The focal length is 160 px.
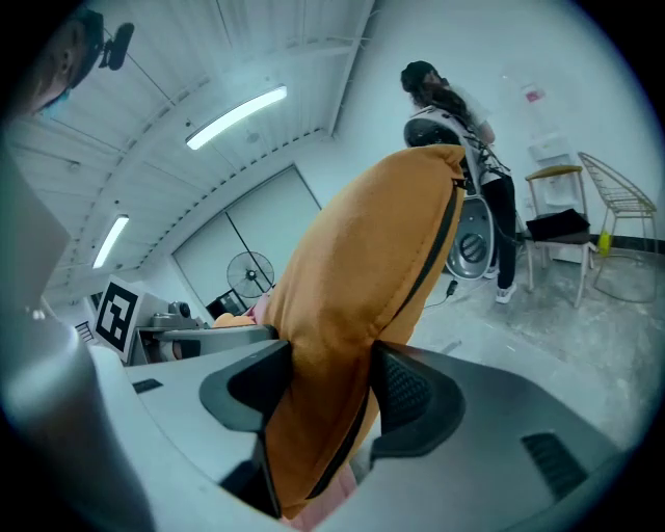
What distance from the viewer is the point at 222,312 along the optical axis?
2.632 metres

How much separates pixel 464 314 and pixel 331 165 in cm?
333.8

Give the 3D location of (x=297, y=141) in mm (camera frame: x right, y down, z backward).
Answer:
(-649, -2612, -2792)

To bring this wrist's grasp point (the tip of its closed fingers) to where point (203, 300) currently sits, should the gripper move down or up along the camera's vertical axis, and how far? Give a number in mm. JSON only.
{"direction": "down", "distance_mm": 801}

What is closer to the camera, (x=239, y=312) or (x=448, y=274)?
(x=448, y=274)

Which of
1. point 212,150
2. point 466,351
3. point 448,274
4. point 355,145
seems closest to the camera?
point 466,351

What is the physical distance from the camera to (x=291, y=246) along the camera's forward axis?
10.770ft

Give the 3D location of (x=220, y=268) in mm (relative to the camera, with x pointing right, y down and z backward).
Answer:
(-2425, 68, -3152)

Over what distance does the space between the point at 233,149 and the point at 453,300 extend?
3.470 m

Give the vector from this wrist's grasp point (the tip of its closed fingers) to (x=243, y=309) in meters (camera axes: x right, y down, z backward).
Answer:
(-1.685, 0.817, -2.762)

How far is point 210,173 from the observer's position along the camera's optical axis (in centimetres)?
213.1

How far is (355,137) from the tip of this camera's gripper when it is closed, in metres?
3.285

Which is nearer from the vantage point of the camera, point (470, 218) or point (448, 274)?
point (470, 218)

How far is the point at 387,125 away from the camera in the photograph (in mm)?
1647

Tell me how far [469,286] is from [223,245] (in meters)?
4.082

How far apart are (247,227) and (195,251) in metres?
1.444

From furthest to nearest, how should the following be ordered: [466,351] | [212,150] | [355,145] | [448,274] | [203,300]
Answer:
1. [203,300]
2. [355,145]
3. [212,150]
4. [448,274]
5. [466,351]

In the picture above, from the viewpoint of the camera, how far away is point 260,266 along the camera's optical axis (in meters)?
2.604

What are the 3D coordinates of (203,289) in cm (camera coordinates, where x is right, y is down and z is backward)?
(-297.8, 56.6, -315.2)

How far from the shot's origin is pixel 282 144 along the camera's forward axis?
263.9 centimetres

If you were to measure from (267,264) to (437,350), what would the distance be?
8.524ft

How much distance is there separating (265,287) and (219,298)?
943mm

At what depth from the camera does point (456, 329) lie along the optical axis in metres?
0.822

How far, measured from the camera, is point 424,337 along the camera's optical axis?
945mm

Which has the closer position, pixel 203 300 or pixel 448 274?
pixel 448 274

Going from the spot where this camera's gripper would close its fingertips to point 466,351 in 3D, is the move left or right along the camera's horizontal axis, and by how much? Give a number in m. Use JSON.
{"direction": "right", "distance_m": 0.788}

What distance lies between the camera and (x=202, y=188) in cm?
233.9
